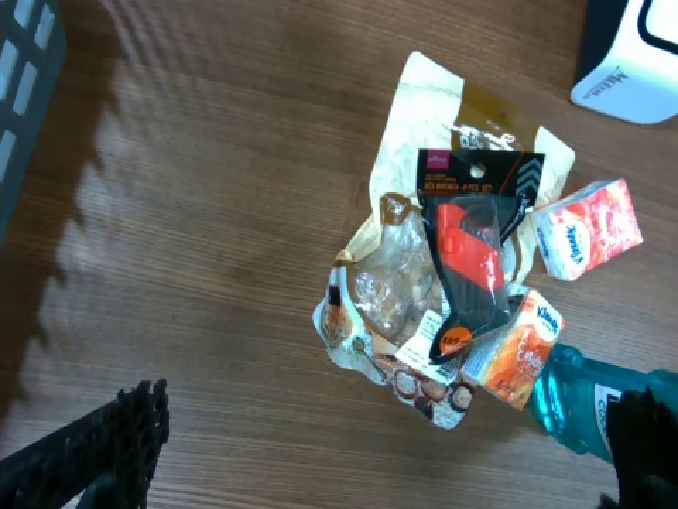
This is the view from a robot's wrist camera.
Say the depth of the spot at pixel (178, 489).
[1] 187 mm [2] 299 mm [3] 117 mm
2
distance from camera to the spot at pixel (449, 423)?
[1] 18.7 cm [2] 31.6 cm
2
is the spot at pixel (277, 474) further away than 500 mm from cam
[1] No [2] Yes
1
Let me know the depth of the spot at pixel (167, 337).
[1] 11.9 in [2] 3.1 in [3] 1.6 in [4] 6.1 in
1
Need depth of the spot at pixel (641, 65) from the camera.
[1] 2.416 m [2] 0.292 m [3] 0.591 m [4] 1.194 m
2
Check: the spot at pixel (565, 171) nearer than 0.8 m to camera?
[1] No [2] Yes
2
